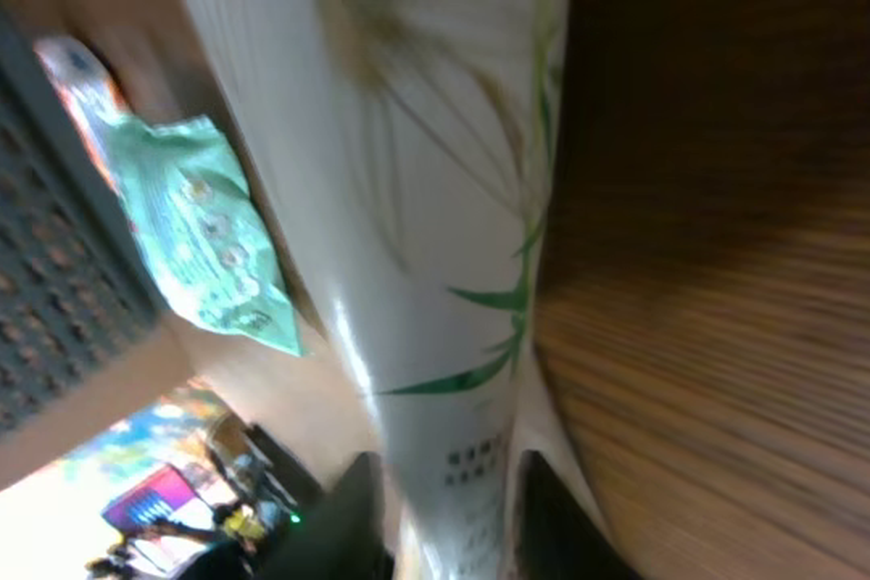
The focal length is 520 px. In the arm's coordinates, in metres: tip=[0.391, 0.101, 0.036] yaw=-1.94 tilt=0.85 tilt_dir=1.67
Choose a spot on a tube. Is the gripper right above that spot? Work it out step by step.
Tube: pixel (414, 242)
Going straight down, the gripper lands at: (438, 480)
Offset right in the image: about -0.011 m
Offset up in the image: about 0.045 m
Image right, in the arm's axes = (cos(yaw), sin(yaw)) = (cos(-1.94), sin(-1.94)) = (-0.361, -0.933)
Image up, in the arm's axes = (-sin(yaw), cos(yaw)) = (0.933, -0.361)
Move = offset right * image right + offset up * image up = -0.011 * (-0.361, -0.933) + 0.045 * (0.933, -0.361) = (0.046, -0.006) m
Target = tip + move = (0.391, 0.101) + (0.046, -0.006) = (0.437, 0.095) m
Length of the move = sqrt(0.046^2 + (-0.006)^2) = 0.046 m
Lined up (within 0.02 m)? 0.046 >= 0.02, so no
